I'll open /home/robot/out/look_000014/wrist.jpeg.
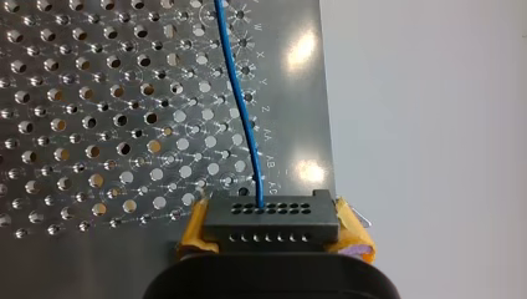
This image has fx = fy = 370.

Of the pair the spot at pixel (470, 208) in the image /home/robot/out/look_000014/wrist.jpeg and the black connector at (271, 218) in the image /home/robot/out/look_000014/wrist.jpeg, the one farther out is the spot at pixel (470, 208) in the image /home/robot/out/look_000014/wrist.jpeg.
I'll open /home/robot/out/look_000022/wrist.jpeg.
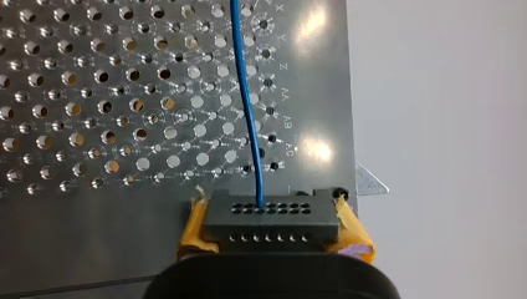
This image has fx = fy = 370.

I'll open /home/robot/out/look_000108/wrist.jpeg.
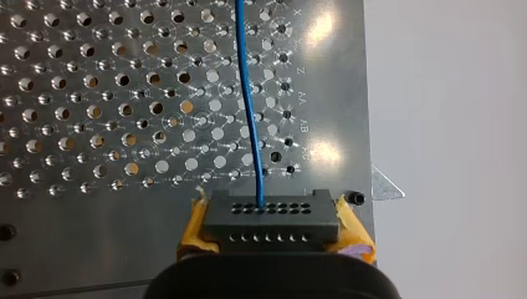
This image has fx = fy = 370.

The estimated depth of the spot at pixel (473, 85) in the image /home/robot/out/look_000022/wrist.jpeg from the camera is 30 cm.
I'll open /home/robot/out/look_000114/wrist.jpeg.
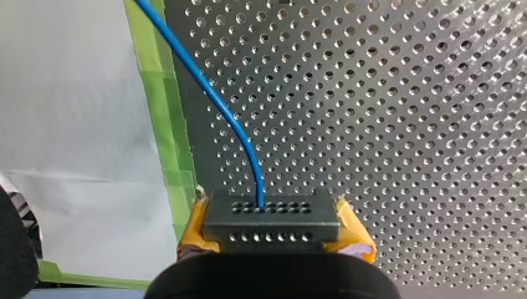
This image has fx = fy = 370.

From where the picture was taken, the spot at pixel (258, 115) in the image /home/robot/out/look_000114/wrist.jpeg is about 41 cm away.
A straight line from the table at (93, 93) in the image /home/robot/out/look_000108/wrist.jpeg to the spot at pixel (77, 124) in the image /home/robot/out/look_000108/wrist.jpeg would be 2 cm long.
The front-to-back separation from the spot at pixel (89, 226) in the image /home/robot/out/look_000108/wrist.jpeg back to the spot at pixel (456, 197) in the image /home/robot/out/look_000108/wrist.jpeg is 5 cm.
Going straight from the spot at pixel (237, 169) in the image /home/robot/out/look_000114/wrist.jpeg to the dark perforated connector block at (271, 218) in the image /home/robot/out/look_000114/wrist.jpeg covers 33 cm.
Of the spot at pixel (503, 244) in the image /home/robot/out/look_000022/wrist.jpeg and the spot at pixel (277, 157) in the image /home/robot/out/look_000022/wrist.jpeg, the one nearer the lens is the spot at pixel (277, 157) in the image /home/robot/out/look_000022/wrist.jpeg.
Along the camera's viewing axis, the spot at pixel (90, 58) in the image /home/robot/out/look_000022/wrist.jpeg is 25 cm out.
